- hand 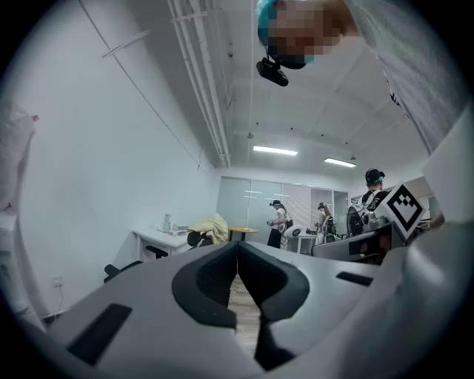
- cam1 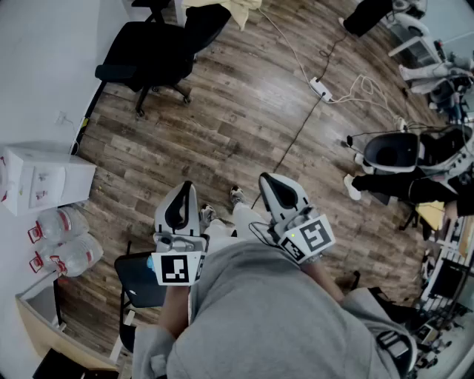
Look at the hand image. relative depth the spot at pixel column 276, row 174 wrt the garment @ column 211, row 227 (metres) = 3.20
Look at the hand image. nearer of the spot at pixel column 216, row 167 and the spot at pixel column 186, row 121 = spot at pixel column 186, row 121
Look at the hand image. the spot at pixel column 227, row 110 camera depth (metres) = 2.13
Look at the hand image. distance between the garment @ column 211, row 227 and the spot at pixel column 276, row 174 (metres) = 3.65
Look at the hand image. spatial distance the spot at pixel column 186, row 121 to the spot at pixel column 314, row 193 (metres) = 4.46
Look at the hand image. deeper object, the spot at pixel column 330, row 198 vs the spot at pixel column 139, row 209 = spot at pixel column 330, row 198
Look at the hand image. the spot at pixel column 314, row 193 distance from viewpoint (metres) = 3.62
